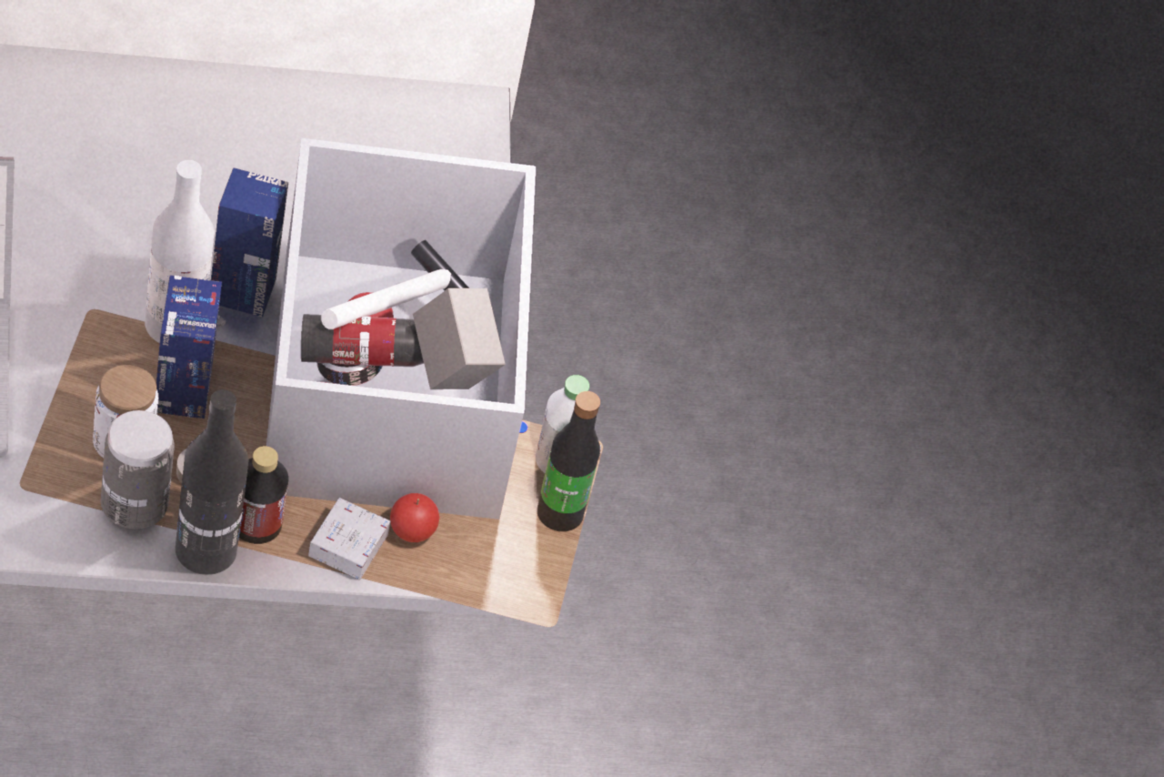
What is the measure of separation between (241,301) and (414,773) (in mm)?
826

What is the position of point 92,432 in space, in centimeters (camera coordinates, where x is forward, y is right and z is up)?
(436.5, -61.3, -5.5)

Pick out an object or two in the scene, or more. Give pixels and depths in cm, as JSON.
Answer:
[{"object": "jar", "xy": [137, 469], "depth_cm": 418.7}, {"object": "box", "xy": [187, 346], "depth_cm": 429.1}]

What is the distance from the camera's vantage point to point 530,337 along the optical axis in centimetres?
548.4

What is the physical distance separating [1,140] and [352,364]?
0.650 metres

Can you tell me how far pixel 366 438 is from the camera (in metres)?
4.255

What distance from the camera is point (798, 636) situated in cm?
520.8

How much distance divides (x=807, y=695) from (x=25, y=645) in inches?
44.92

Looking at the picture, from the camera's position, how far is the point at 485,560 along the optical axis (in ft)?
14.223

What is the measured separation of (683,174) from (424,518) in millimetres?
1579

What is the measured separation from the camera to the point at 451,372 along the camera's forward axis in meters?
4.237

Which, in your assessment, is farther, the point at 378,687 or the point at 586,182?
the point at 586,182

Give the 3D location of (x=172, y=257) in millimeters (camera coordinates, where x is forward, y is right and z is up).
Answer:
(4332, -509, 163)

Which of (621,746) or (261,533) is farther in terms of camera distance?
(621,746)

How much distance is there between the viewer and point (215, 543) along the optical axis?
4.211 meters

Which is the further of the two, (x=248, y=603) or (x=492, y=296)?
(x=248, y=603)

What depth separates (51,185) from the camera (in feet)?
15.104

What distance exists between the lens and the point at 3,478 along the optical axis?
4.303 metres
